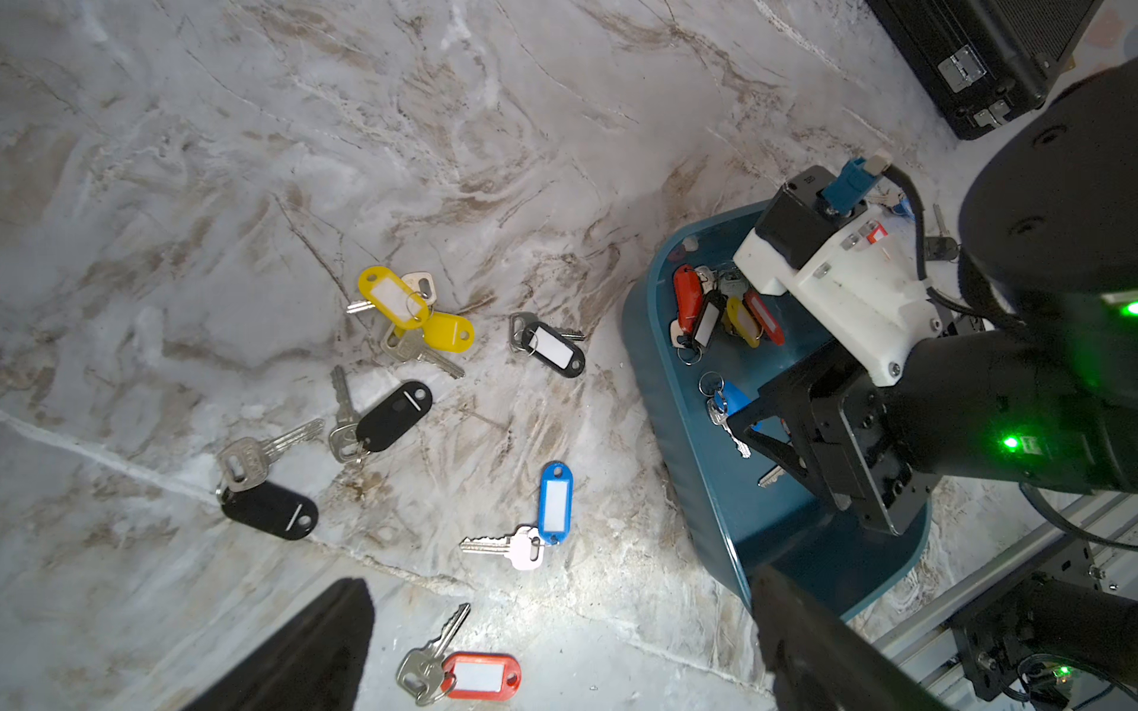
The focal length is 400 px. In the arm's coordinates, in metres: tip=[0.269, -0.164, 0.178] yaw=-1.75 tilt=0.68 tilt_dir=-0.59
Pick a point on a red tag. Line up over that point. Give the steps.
Red tag: at (483, 677)
Spot straight below the gripper: (484, 494)
Error right in the image ≈ 0.002 m
Error up in the image ≈ -0.099 m
Image right, in the arm's axes = (cos(yaw), sin(yaw)) = (cos(-1.75), sin(-1.75)) = (-0.178, -0.984)
Image up, in the arm's axes = (-sin(yaw), cos(yaw)) = (0.984, -0.178)
Move = error right · image right + error up · image up = 0.002 · (-0.178, -0.984) + (-0.099) · (0.984, -0.178) = (-0.098, 0.016) m
New position = tip + move = (0.269, -0.164) + (-0.098, 0.016) = (0.171, -0.148) m
Distance to move = √((-0.098)² + 0.016²) = 0.099 m
Already lined up (within 0.02 m)? 0.099 ≥ 0.02, so no
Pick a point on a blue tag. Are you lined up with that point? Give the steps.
Blue tag: at (555, 509)
Spot straight below the gripper: (484, 494)
Error right in the image ≈ 0.045 m
Error up in the image ≈ -0.011 m
Image right, in the arm's axes = (cos(yaw), sin(yaw)) = (cos(-1.75), sin(-1.75)) = (-0.178, -0.984)
Image up, in the arm's axes = (-sin(yaw), cos(yaw)) = (0.984, -0.178)
Move = error right · image right + error up · image up = 0.045 · (-0.178, -0.984) + (-0.011) · (0.984, -0.178) = (-0.019, -0.042) m
New position = tip + move = (0.269, -0.164) + (-0.019, -0.042) = (0.250, -0.206) m
Distance to move = √((-0.019)² + (-0.042)²) = 0.046 m
Lined up (within 0.02 m)? 0.046 ≥ 0.02, so no
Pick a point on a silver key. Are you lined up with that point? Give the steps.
Silver key: at (246, 457)
Spot straight below the gripper: (484, 494)
Error right in the image ≈ -0.128 m
Error up in the image ≈ 0.025 m
Image right, in the arm's axes = (cos(yaw), sin(yaw)) = (cos(-1.75), sin(-1.75)) = (-0.178, -0.984)
Image up, in the arm's axes = (-sin(yaw), cos(yaw)) = (0.984, -0.178)
Move = error right · image right + error up · image up = -0.128 · (-0.178, -0.984) + 0.025 · (0.984, -0.178) = (0.047, 0.122) m
New position = tip + move = (0.269, -0.164) + (0.047, 0.122) = (0.316, -0.042) m
Distance to move = √(0.047² + 0.122²) = 0.131 m
Lined up (within 0.02 m)? 0.131 ≥ 0.02, so no
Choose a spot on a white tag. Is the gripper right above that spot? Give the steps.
White tag: at (543, 342)
Spot straight below the gripper: (484, 494)
Error right in the image ≈ 0.036 m
Error up in the image ≈ 0.091 m
Image right, in the arm's axes = (cos(yaw), sin(yaw)) = (cos(-1.75), sin(-1.75)) = (-0.178, -0.984)
Image up, in the arm's axes = (-sin(yaw), cos(yaw)) = (0.984, -0.178)
Move = error right · image right + error up · image up = 0.036 · (-0.178, -0.984) + 0.091 · (0.984, -0.178) = (0.083, -0.052) m
New position = tip + move = (0.269, -0.164) + (0.083, -0.052) = (0.352, -0.216) m
Distance to move = √(0.083² + (-0.052)²) = 0.098 m
Lined up (within 0.02 m)? 0.098 ≥ 0.02, so no
